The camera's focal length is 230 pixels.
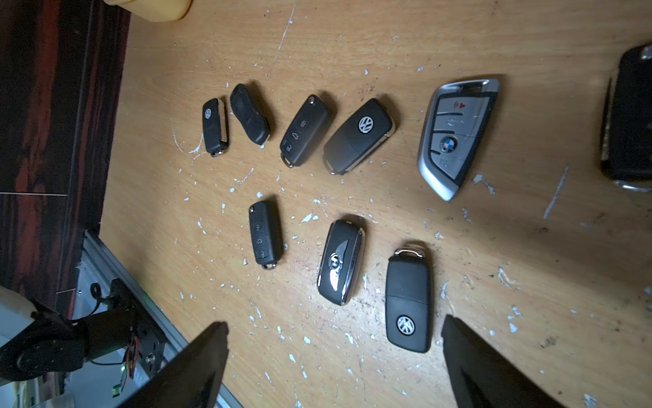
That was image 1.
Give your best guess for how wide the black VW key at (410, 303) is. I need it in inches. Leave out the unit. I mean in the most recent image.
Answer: 1.3
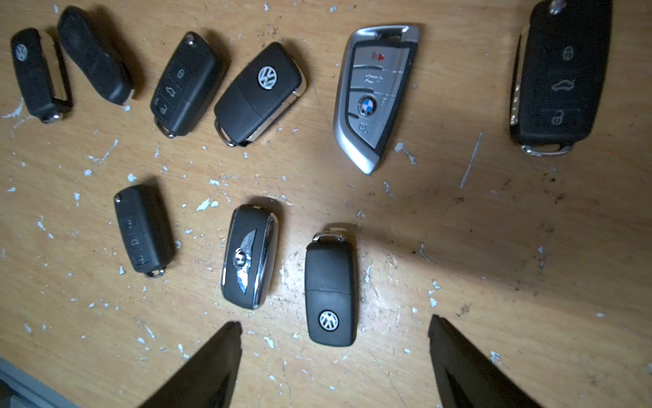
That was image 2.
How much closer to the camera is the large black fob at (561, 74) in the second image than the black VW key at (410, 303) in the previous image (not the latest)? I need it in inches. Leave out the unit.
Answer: 2.2
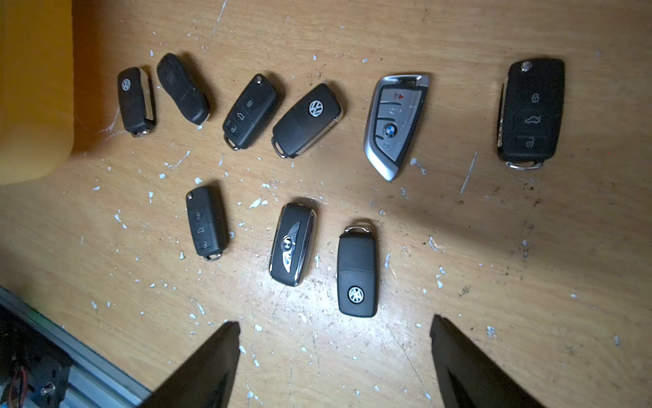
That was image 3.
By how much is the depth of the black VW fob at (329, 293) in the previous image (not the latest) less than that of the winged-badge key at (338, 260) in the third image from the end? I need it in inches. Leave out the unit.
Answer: 2.0
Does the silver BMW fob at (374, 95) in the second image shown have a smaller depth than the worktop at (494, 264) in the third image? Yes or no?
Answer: Yes
